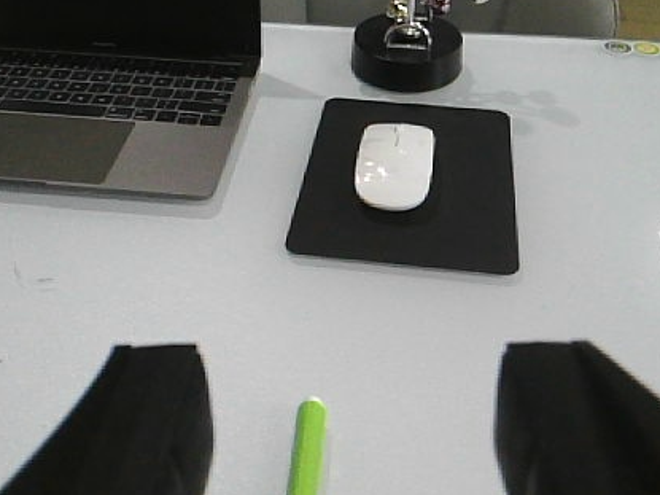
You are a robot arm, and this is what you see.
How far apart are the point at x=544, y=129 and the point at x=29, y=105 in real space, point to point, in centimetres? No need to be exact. ~44 cm
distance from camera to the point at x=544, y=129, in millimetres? About 671 mm.
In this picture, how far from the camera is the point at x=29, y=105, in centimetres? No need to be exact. 67 cm or so.
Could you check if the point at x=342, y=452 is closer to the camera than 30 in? Yes
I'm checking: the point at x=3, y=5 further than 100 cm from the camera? No
